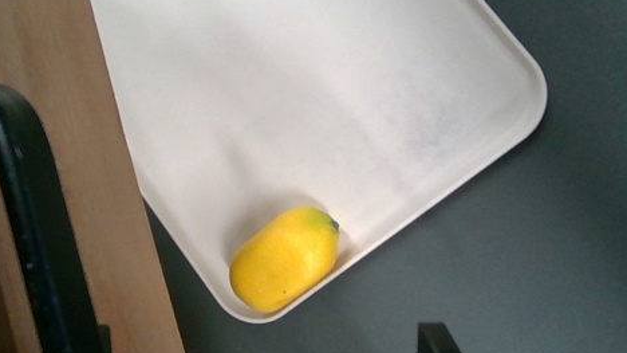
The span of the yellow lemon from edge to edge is 0.048 meters.
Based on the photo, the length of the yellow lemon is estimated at 0.079 meters.
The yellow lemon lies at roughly 0.322 meters from the camera.
